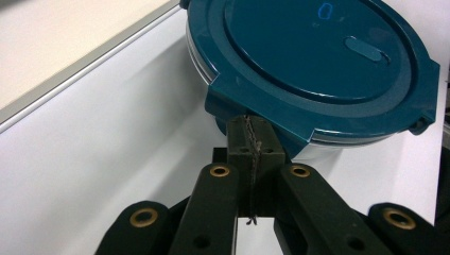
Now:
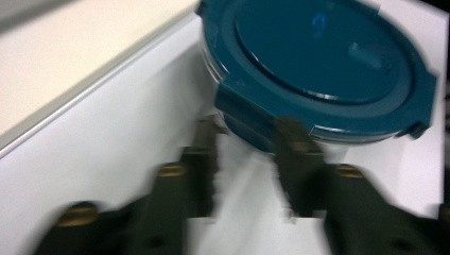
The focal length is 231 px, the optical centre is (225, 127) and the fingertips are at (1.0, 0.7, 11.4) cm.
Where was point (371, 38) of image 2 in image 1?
[370, 28]
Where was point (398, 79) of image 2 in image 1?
[399, 72]
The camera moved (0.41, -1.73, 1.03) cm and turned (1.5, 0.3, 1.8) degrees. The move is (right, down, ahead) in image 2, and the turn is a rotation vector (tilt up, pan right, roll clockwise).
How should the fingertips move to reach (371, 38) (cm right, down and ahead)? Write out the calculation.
Match in image 1: (370, 28)
Lens distortion: small
With the camera's turn undone = (370, 28) rotated by (-1.5, -0.3, -1.8) degrees = (364, 31)
Shift in x = 364 - 371 = -7 px, too small to triangulate
Estimated depth ≈ 14.7 cm
Right of the camera = (x - centre x) * depth / focal length = (371 - 225) * 14.7 / 231 = 9.3 cm
Down from the camera = (y - centre y) * depth / focal length = (38 - 127) * 14.7 / 231 = -5.7 cm
From the fingertips = (right, down, depth) - fingertips = (9.3, -5.7, 14.7) - (1.0, 0.7, 11.4) = (8.3, -6.4, 3.3) cm
Would closing now pinch that exact spot? no
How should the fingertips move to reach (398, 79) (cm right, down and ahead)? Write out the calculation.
Match in image 1: (399, 72)
Lens distortion: small
With the camera's turn undone = (399, 72) rotated by (-1.5, -0.3, -1.8) degrees = (394, 73)
Shift in y = 73 - 79 = -6 px, too small to triangulate
Estimated depth ≈ 14.1 cm
Right of the camera ≈ 10.7 cm
Down from the camera ≈ -3.0 cm
From the fingertips = (right, down, depth) - fingertips = (10.7, -3.0, 14.1) - (1.0, 0.7, 11.4) = (9.7, -3.7, 2.7) cm
Would closing now pinch that exact spot? no
